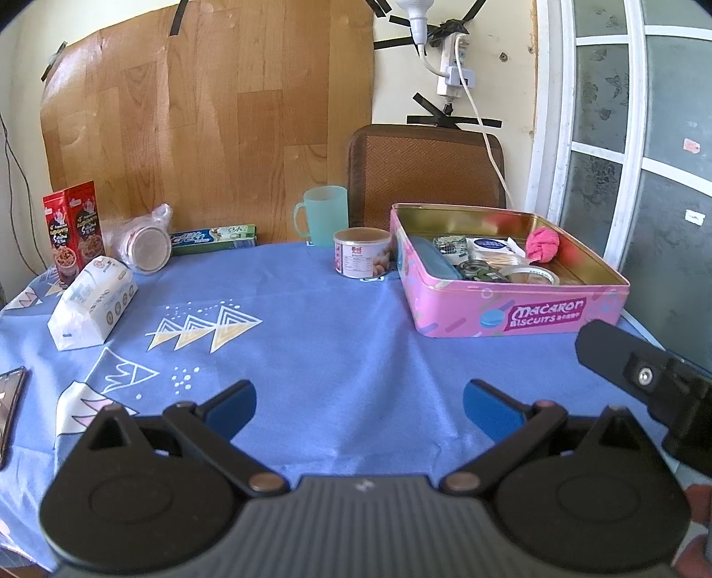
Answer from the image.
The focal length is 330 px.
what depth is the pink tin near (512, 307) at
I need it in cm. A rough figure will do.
approx. 33 cm

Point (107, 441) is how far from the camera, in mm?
approx. 63 mm

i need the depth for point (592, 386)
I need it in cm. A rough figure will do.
approx. 28 cm

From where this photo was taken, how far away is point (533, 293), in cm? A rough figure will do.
approx. 32 cm

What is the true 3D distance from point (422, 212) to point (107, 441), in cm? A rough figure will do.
approx. 59 cm

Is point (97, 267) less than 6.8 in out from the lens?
no

